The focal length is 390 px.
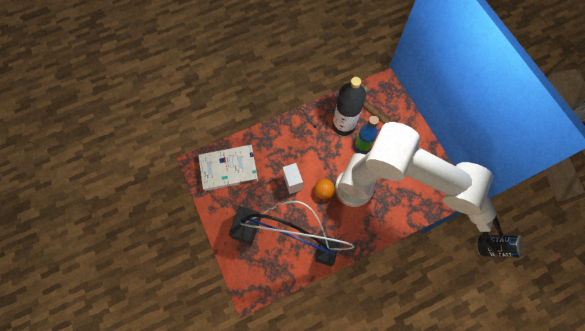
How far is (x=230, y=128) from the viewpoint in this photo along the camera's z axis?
2.161 metres

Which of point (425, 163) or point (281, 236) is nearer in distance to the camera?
point (425, 163)

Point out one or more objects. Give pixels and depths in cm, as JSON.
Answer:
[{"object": "box", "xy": [292, 178], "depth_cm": 129.2}, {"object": "can", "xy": [503, 246], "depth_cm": 116.1}, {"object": "bottle", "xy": [366, 136], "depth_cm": 128.1}]

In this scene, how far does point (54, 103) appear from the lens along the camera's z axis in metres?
2.220

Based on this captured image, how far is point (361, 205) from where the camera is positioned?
1355 mm

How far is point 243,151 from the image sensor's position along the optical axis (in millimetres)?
1404

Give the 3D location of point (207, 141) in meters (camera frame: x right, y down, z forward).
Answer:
(-0.471, -0.131, 2.135)

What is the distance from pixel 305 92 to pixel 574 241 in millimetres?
1589

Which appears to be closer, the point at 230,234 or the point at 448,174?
the point at 448,174

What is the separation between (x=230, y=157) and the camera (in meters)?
1.396

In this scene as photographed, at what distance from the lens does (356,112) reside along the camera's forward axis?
127.8 centimetres

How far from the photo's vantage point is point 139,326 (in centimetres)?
182.5

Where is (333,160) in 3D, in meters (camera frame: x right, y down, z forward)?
(0.150, -0.019, 1.417)

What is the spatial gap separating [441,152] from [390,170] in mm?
568

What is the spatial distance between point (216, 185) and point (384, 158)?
2.165 feet

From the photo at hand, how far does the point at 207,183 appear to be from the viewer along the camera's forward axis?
136.4cm

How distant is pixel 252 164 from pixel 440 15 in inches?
30.14

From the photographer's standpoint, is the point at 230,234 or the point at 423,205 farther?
the point at 423,205
